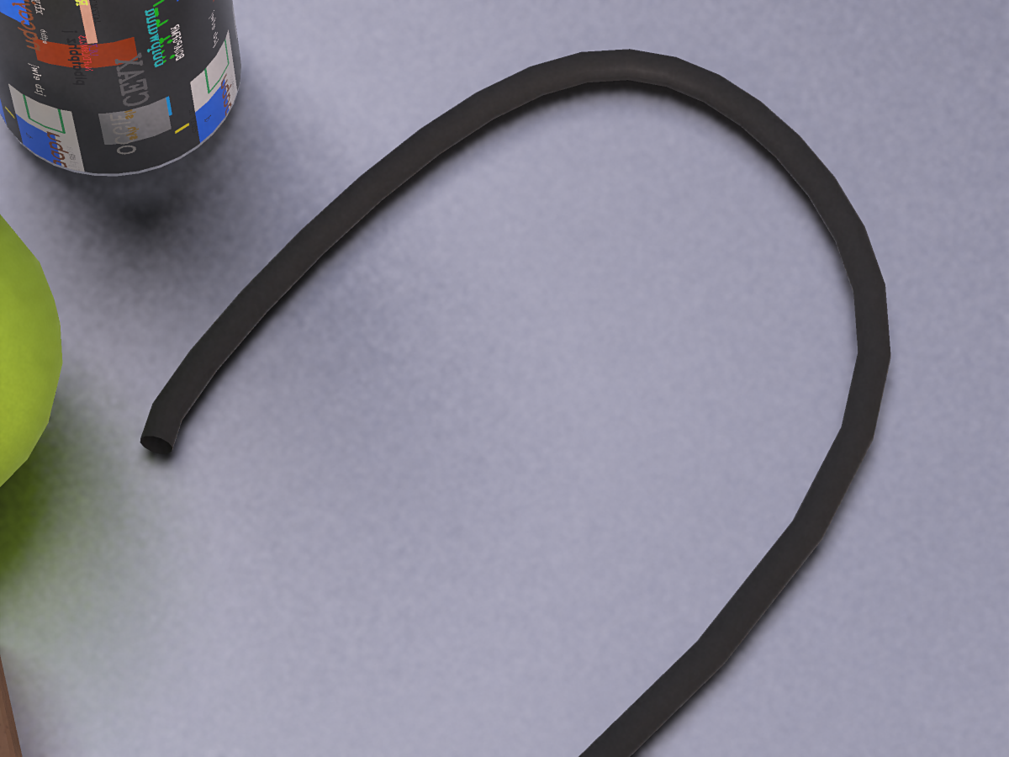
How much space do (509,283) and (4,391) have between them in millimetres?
117

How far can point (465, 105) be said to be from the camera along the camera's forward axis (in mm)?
682

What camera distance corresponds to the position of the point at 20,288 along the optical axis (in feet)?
1.99

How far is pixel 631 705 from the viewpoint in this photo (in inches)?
24.06

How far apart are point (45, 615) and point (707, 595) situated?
0.13 meters

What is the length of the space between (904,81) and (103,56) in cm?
17.4

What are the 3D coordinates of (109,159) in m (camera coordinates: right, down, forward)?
(-0.082, -0.046, 0.672)

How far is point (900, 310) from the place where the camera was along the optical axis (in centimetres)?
66.2

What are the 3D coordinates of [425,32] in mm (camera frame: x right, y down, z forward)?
(-17, -75, 701)

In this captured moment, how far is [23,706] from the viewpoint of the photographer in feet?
2.03

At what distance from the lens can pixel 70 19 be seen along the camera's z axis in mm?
631

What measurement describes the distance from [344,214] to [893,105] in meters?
0.12

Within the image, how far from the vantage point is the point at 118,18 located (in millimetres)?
633

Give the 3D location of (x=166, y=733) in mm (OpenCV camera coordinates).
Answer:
(-65, 68, 615)

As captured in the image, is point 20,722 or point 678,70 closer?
point 20,722

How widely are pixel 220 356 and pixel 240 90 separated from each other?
2.78 inches

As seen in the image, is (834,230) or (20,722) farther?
(834,230)

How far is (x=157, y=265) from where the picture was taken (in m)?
0.67

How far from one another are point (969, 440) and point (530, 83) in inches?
4.82

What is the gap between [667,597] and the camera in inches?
24.74

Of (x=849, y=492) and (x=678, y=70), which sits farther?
(x=678, y=70)
